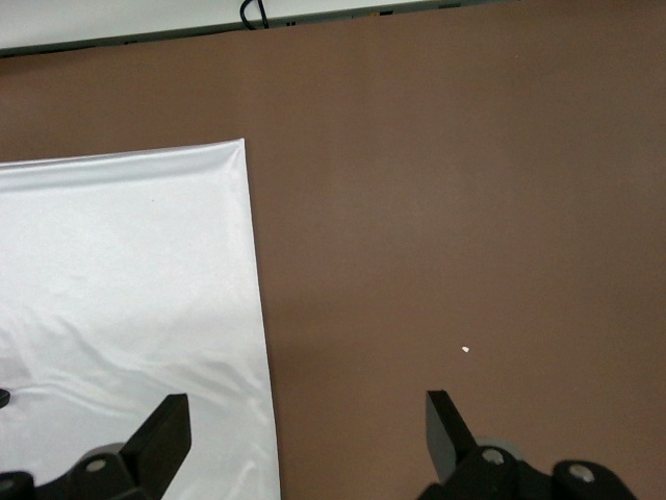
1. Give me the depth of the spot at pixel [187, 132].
Depth: 61.4 centimetres.
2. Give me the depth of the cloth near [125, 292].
Depth: 61.3 centimetres.
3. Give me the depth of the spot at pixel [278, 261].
Depth: 61.5 centimetres.
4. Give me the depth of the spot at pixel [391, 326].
Depth: 61.5 centimetres.
